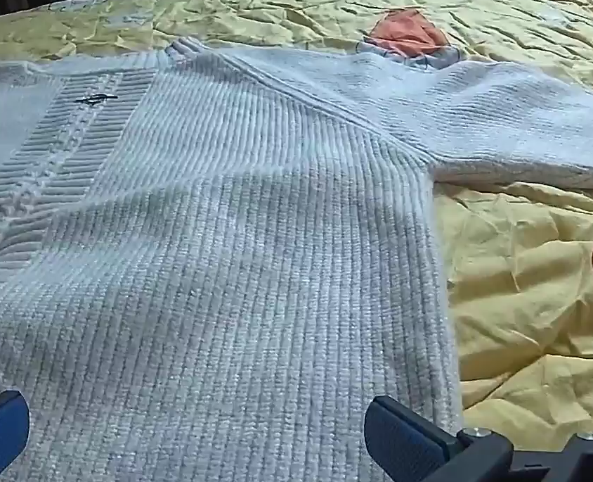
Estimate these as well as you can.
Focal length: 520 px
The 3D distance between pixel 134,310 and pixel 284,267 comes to 7.4 cm.
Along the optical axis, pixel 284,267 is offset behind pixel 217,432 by 7.6 cm.
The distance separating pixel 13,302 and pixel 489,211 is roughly 28.5 cm.
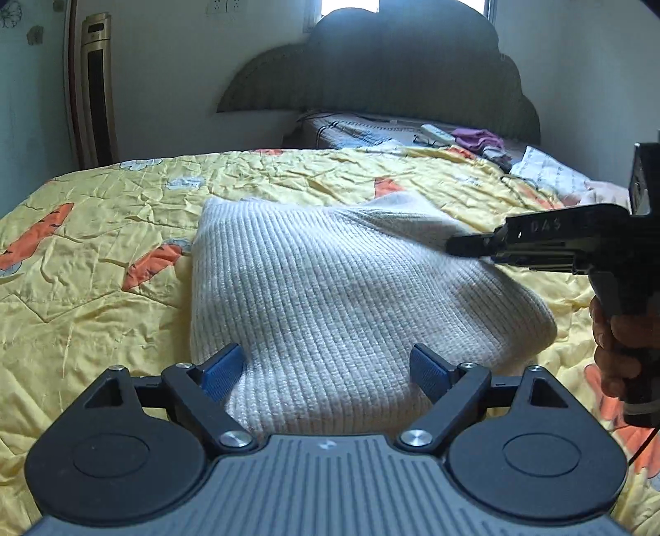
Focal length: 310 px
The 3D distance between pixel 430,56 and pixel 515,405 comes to 172.5 cm.
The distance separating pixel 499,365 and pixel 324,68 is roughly 144.6 cm.
